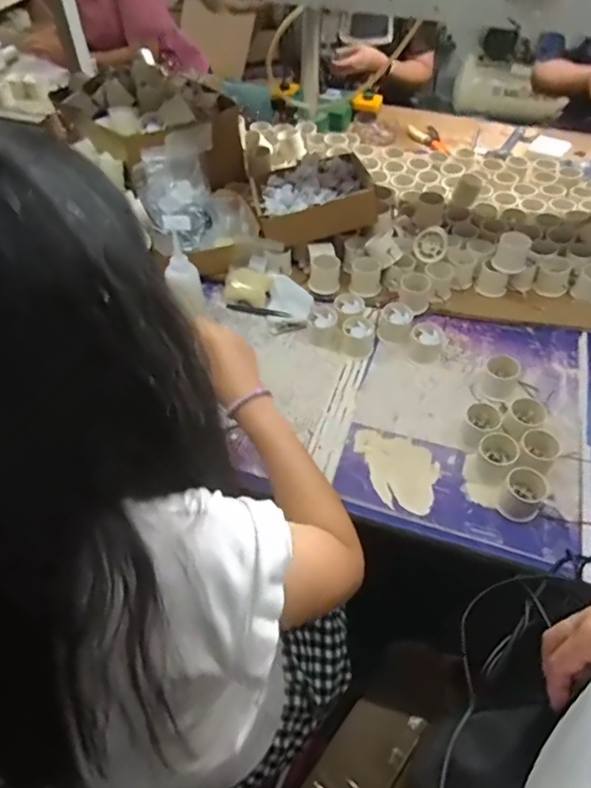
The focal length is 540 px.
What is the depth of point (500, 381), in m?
0.809
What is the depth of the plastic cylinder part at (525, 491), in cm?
71.0
